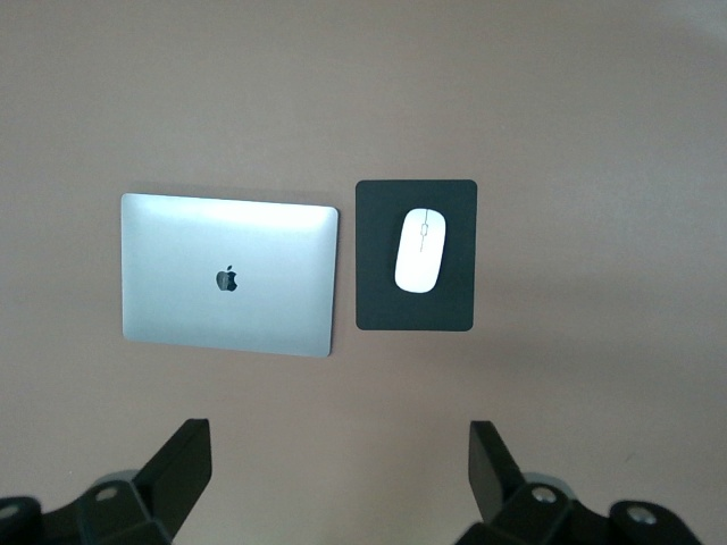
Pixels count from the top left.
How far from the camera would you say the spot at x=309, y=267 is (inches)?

24

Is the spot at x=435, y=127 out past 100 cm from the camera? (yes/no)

no

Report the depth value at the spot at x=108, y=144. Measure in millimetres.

606

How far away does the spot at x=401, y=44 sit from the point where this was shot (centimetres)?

57

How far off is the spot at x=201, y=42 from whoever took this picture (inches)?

23

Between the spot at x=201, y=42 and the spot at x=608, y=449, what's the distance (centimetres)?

80

